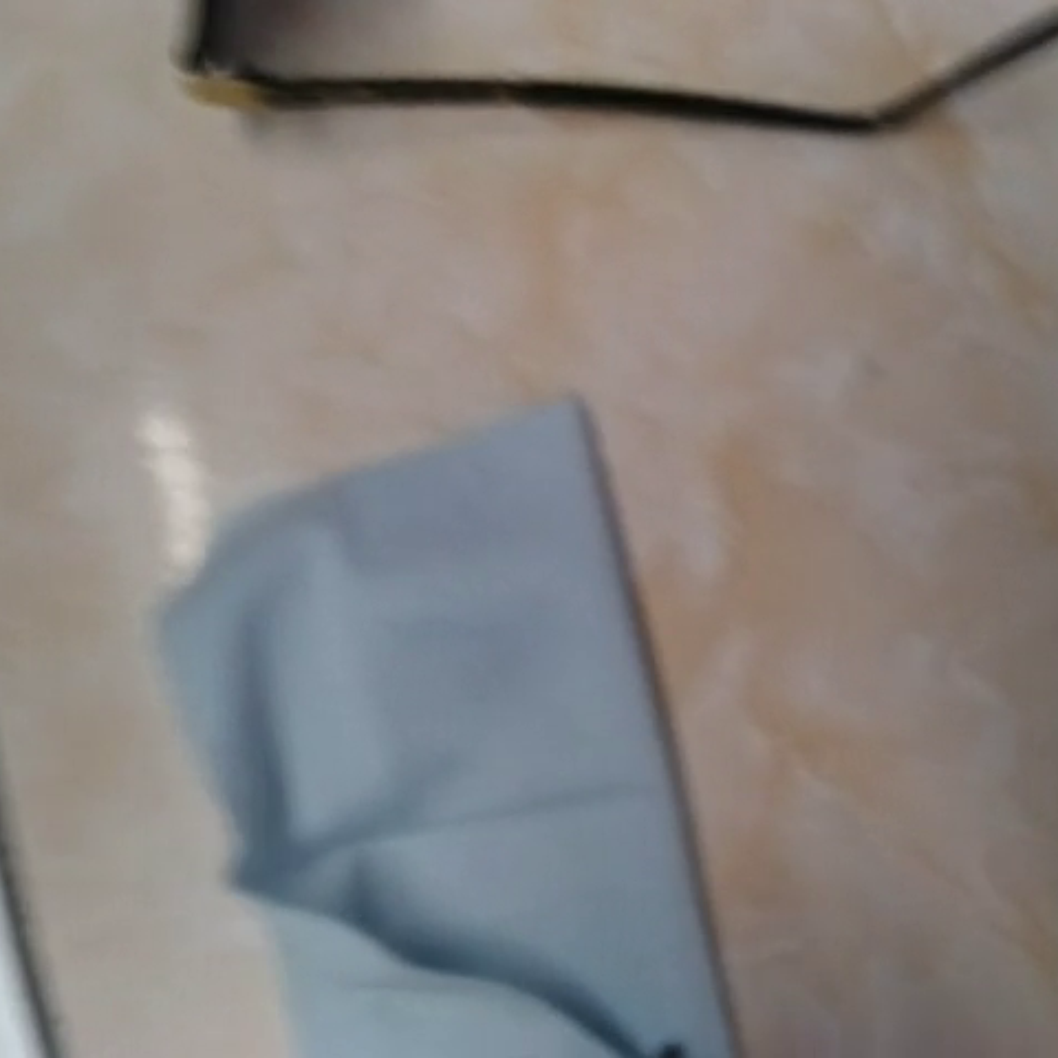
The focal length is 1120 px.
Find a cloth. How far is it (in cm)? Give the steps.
Location: (408, 666)
Edge pixels: (236, 830), (660, 727)
Size in the image = √((660 − 236)² + (830 − 727)²) = 436 px
Physical size ≈ 6.6 cm
Distance from the camera = focal length × physical size ÷ size in the image = 1120 × 6.6 ÷ 436 = 17.0 cm
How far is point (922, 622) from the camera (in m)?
0.166
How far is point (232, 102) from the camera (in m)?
0.183
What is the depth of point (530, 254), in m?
0.185
